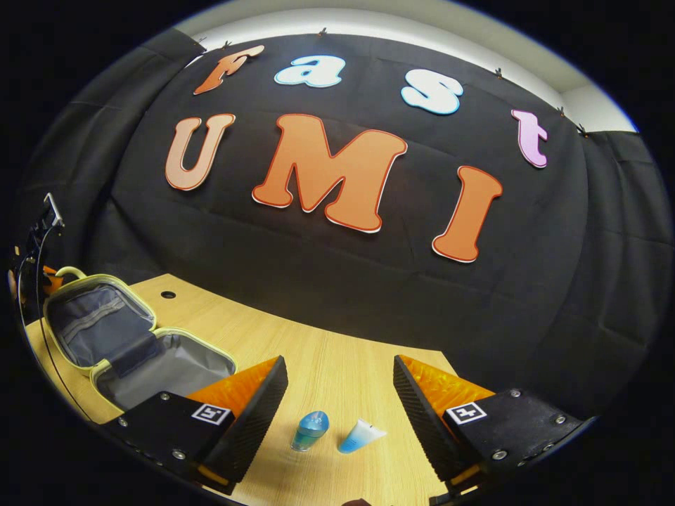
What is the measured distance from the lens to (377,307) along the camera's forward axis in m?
0.640

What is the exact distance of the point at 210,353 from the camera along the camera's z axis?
36.8 centimetres

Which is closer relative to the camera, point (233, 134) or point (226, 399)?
point (226, 399)

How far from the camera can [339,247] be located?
599 mm

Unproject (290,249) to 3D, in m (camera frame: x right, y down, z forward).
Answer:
(-0.129, -0.012, 0.615)

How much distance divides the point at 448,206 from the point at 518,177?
297mm

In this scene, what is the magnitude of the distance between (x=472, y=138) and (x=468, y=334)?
71.2cm

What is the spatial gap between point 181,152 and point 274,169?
402 mm

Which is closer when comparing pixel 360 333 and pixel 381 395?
pixel 381 395

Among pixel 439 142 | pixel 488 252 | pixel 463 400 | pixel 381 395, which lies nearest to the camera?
pixel 463 400

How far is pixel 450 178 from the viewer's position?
0.524 meters

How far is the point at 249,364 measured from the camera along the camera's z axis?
43.8cm

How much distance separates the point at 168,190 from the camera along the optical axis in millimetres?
606

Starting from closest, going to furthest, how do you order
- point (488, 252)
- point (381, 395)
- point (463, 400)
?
point (463, 400) → point (381, 395) → point (488, 252)

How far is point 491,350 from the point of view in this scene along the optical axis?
629 millimetres

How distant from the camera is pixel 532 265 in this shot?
543 millimetres

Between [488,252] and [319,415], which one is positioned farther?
[488,252]

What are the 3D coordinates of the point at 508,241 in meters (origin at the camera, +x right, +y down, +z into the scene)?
(0.514, -0.045, 0.542)

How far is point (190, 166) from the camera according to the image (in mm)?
582

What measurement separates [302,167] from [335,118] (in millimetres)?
187

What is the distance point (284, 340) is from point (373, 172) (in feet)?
1.848

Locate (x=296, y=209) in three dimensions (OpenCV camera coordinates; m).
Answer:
(-0.108, -0.130, 0.582)

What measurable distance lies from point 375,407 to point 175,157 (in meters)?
1.034
